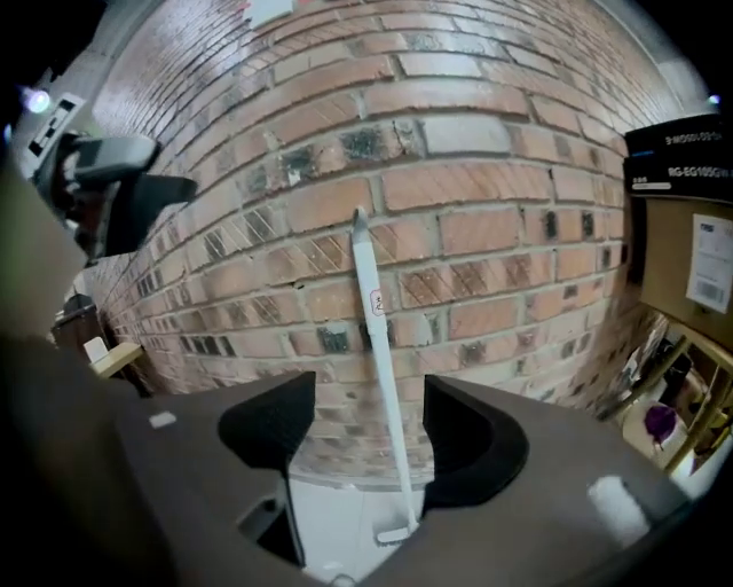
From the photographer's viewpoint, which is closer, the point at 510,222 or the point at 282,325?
the point at 510,222

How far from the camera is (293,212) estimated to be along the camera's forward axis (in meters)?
0.195

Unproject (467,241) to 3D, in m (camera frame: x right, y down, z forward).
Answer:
(0.118, -0.061, 0.186)

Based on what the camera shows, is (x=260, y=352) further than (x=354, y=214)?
Yes

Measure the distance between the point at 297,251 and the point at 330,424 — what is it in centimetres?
36.0

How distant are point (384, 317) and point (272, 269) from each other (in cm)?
16.4

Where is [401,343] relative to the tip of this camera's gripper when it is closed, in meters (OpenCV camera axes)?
(0.053, 0.019, 0.130)

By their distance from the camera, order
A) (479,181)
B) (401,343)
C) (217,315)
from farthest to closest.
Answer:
(217,315), (401,343), (479,181)

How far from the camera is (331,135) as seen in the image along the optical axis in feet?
0.531

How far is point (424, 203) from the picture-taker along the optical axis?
0.179 meters

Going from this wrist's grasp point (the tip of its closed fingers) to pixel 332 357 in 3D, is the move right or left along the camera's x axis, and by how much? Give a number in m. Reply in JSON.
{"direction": "left", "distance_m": 0.048}

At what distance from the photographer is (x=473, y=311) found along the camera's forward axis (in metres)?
0.212

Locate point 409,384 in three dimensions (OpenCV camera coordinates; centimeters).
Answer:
(6.7, 15.1, 26.0)

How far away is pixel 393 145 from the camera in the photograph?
0.161 m

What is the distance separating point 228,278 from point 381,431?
0.417 meters

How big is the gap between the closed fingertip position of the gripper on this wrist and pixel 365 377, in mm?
179

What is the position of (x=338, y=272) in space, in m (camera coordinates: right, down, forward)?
(-0.038, -0.025, 0.213)

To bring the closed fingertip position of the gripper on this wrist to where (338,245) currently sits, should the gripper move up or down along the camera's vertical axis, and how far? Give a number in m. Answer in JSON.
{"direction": "up", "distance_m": 0.109}

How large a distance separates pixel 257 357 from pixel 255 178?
0.292m

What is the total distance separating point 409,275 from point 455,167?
0.458 ft

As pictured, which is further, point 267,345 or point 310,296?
point 267,345

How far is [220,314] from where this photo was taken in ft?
0.842

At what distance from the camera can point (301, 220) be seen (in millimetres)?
197

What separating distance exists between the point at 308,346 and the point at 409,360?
0.155m

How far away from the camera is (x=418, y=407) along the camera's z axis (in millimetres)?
278

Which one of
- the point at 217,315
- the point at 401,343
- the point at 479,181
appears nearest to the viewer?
the point at 479,181

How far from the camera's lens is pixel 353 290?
218mm
